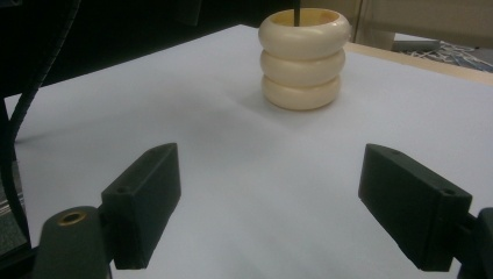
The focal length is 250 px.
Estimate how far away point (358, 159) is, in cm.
24.3
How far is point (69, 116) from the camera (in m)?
0.344
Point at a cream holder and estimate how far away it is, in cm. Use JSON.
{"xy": [301, 57], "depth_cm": 26.9}
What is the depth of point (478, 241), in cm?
6.1
